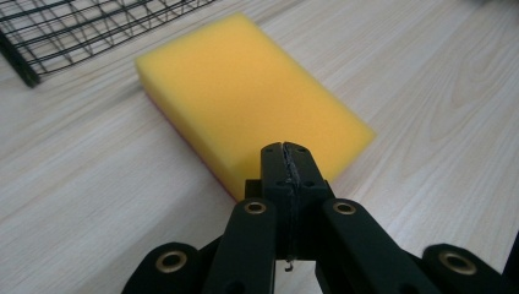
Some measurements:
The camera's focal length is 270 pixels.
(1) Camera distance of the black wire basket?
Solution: 160 mm
